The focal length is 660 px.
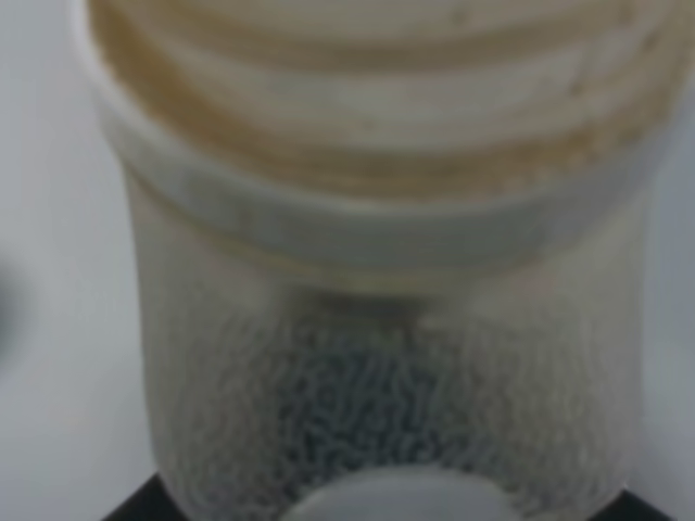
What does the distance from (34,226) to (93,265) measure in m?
0.037

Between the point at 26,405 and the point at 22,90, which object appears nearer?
the point at 26,405

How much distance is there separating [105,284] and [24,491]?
0.096m

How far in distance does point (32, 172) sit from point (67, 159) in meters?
0.019

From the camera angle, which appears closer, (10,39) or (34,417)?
(34,417)

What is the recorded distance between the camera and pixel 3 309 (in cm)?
29.5

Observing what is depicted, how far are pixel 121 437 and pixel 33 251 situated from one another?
0.347 ft

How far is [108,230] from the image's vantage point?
1.081 feet

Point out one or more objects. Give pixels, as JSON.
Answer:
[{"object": "bottle", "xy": [380, 327]}]

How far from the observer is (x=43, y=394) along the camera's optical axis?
0.901 feet

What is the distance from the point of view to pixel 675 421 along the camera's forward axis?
0.325 metres

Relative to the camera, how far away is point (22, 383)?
0.906 ft

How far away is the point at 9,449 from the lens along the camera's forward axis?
0.856 feet

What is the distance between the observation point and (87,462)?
26.1cm

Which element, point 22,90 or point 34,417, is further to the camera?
point 22,90

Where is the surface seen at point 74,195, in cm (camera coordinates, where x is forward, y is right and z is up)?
(33.8, -14.0, 3.3)

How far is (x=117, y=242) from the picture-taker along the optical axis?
0.327 metres

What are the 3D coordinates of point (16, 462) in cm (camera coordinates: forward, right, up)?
(25.9, -12.9, -7.8)
